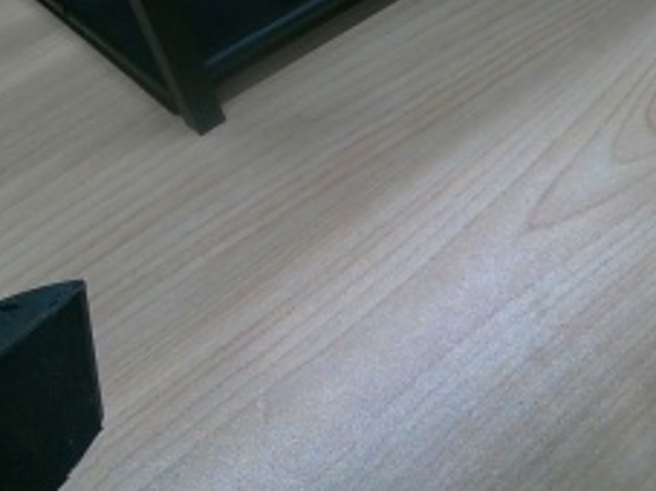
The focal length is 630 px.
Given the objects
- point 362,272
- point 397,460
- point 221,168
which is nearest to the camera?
point 397,460

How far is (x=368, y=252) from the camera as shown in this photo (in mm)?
138

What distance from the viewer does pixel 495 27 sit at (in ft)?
0.623

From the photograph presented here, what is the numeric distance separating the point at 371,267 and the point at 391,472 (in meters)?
0.046

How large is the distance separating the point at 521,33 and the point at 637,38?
0.103ft

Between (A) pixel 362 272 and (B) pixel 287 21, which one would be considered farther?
(B) pixel 287 21

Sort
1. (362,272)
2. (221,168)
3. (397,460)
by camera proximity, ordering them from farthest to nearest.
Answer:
(221,168)
(362,272)
(397,460)

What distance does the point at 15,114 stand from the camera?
207 mm

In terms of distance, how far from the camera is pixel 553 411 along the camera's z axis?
0.107 m

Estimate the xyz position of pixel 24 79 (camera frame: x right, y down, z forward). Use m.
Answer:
(-0.106, -0.058, 0.222)

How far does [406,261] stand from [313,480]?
51 millimetres

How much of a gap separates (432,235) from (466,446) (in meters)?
0.049

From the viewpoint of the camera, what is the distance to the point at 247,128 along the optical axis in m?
0.178

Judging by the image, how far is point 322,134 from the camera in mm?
170

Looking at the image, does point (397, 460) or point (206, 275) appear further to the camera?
point (206, 275)

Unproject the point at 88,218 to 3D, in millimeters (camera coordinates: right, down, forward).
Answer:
(-62, -7, 164)

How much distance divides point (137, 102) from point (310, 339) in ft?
0.362

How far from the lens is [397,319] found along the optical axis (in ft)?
0.411

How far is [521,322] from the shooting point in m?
0.120

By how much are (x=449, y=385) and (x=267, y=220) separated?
0.061 metres

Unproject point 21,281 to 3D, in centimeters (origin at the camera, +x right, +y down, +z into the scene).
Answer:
(-7.4, 0.9, 15.2)

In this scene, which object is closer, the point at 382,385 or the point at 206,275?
the point at 382,385

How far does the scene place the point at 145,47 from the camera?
195 mm
